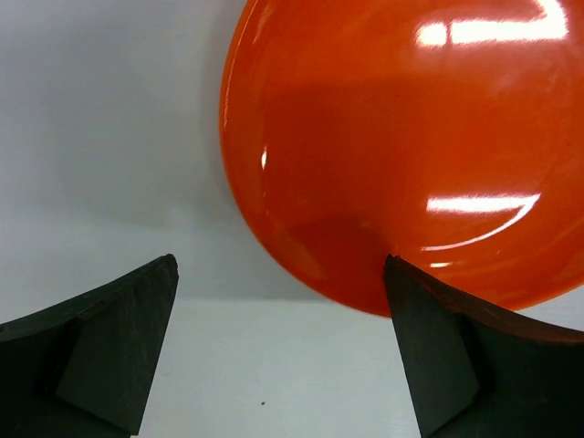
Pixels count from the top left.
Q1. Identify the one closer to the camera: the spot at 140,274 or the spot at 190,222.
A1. spot at 140,274

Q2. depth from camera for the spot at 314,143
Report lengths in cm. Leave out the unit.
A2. 12.9

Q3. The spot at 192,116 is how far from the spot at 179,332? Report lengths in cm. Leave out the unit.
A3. 12.3

